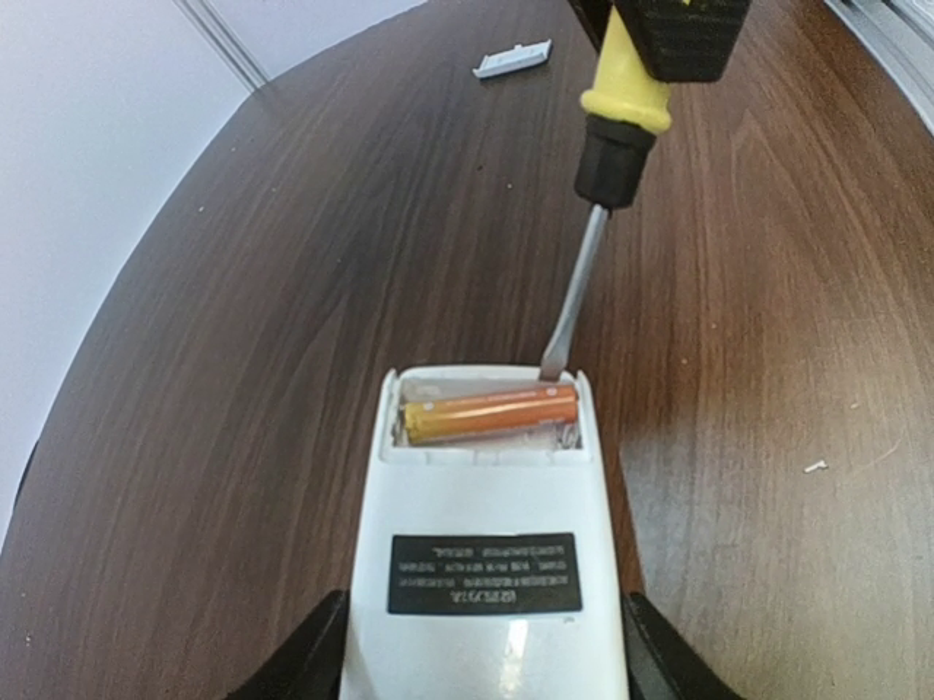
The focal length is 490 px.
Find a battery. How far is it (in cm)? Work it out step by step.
Location: (448, 419)
Edge pixels: (404, 424), (576, 403)
Size in pixels = √((576 - 404)² + (424 - 403)²) = 173 px
True size ≈ 4.3 cm
Distance from the camera = focal length · true size / size in pixels = 490 · 4.3 / 173 = 12.2 cm
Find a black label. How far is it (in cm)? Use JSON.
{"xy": [517, 575], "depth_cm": 8.8}
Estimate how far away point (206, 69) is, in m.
0.58
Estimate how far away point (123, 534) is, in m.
0.22
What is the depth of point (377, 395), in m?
0.18
